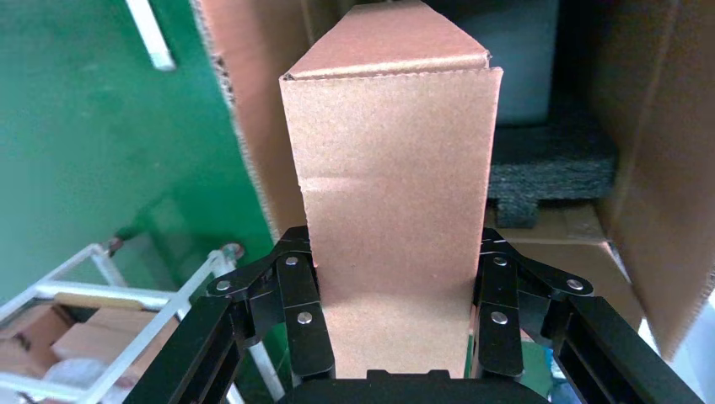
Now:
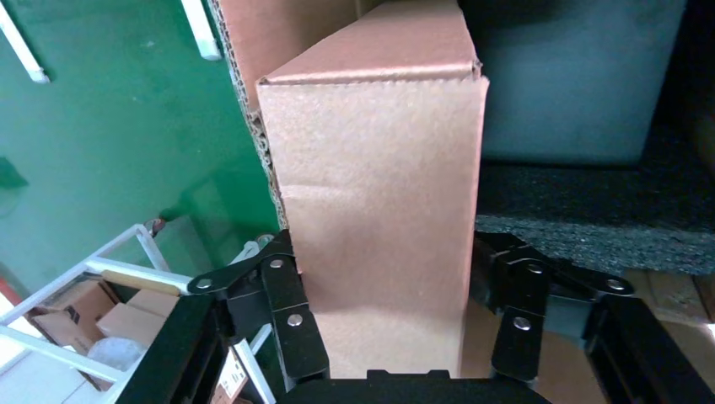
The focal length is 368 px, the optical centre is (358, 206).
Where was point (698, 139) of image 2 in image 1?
[588, 98]
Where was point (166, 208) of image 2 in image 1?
[122, 226]
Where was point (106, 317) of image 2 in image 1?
[63, 339]
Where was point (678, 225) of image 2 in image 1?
[572, 158]
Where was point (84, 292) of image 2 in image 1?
[36, 317]
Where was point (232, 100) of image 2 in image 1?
[187, 112]
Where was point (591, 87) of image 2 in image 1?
[501, 56]
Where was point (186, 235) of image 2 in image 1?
[146, 252]
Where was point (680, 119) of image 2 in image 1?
[577, 86]
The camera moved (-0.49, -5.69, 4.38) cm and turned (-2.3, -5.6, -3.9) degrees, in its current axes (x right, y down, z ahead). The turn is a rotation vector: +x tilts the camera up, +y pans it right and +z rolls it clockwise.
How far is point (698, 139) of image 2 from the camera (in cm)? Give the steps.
Same point in image 1: (588, 98)
Lens distortion: small
With the camera's turn undone = (588, 98) rotated by (2.3, 5.6, 3.9) degrees = (653, 92)
Parallax in y = 92 - 139 = -47 px
Pixels from centre = 92 - 206 = -114 px
Depth = (focal length * move down - pixels from centre * move ahead) / parallax = (368 * (-5.69) - (-114) * 4.38) / (-47) = (-2093.92 - (-499.32)) / (-47) = -1594.6 / (-47) = 33.9 cm
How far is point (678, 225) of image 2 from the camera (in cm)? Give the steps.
Same point in image 1: (572, 158)
Lens distortion: small
With the camera's turn undone = (572, 158) rotated by (2.3, 5.6, 3.9) degrees = (628, 156)
Parallax in y = 156 - 225 = -69 px
Pixels from centre = 156 - 206 = -50 px
Depth = (focal length * move down - pixels from centre * move ahead) / parallax = (368 * (-5.69) - (-50) * 4.38) / (-69) = (-2093.92 - (-219)) / (-69) = -1874.92 / (-69) = 27.2 cm
